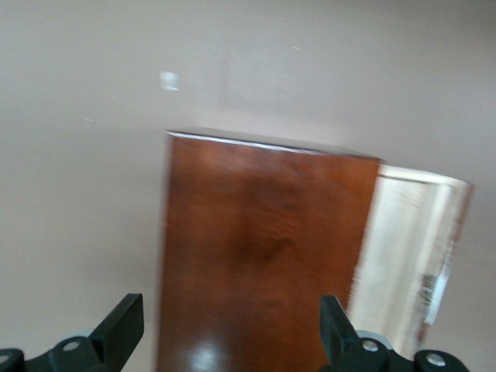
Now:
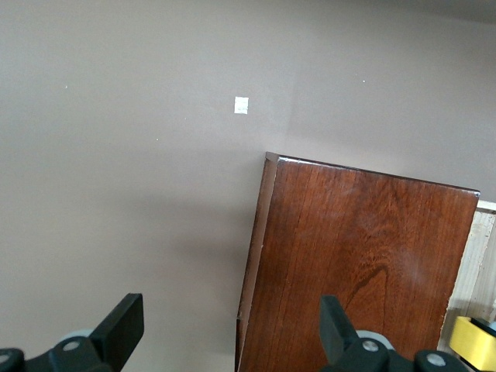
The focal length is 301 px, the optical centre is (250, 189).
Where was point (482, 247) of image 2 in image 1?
[409, 217]
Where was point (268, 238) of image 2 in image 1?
[168, 216]
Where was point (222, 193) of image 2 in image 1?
[157, 171]
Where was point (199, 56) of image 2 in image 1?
[121, 30]
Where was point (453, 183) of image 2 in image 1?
[394, 152]
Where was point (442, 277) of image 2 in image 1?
[350, 248]
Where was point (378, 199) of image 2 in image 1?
[277, 173]
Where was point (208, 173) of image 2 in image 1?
[141, 152]
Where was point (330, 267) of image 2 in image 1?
[234, 243]
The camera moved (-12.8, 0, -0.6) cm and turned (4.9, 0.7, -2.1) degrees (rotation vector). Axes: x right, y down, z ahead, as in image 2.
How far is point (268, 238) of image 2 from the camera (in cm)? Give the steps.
Same point in image 1: (168, 216)
Lens distortion: small
Without the rotation = (168, 216) rotated by (-4.9, -0.7, 2.1) degrees = (162, 239)
Disparity in x = 162 - 268 = -106 px
Pixels from centre = 162 - 250 = -88 px
Depth = (focal length * move right - pixels from centre * move ahead) / disparity = (301 * (-12.8) - (-88) * (-0.6)) / (-106) = (-3852.8 - 52.8) / (-106) = -3905.6 / (-106) = 36.8 cm
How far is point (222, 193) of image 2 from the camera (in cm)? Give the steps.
Same point in image 1: (157, 171)
Lens distortion: small
Without the rotation = (157, 171) rotated by (-4.9, -0.7, 2.1) degrees = (153, 193)
Disparity in x = 153 - 222 = -69 px
Pixels from centre = 153 - 250 = -97 px
Depth = (focal length * move right - pixels from centre * move ahead) / disparity = (301 * (-12.8) - (-97) * (-0.6)) / (-69) = (-3852.8 - 58.2) / (-69) = -3911 / (-69) = 56.7 cm
